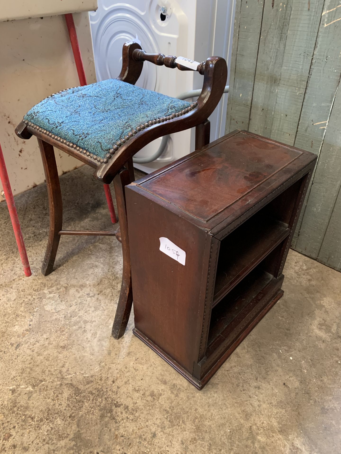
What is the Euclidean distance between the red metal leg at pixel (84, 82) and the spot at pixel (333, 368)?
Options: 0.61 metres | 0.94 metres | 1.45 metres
0.94 metres
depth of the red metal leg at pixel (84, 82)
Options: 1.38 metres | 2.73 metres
1.38 metres
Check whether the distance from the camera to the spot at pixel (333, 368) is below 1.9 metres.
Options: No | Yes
Yes
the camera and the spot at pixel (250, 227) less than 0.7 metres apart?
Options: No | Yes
No
